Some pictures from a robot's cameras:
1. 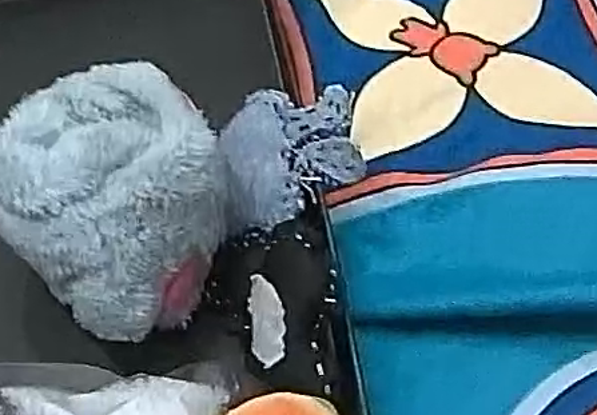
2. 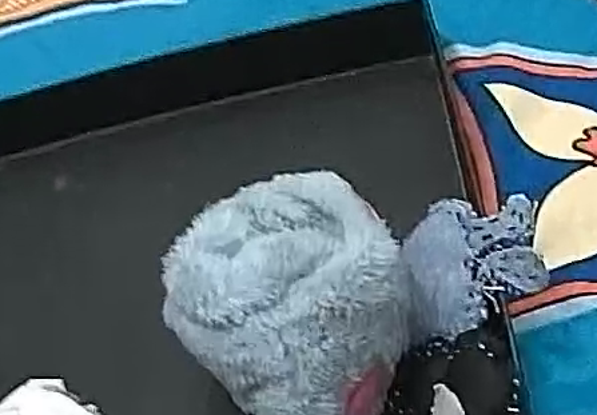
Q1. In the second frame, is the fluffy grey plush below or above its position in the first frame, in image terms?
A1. Below.

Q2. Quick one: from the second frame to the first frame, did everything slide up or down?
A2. Up.

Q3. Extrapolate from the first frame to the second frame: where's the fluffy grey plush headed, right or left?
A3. Right.

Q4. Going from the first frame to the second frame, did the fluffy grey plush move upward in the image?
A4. No.

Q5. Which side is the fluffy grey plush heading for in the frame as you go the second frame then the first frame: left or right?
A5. Left.

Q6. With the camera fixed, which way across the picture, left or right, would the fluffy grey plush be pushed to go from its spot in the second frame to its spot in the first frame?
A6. Left.

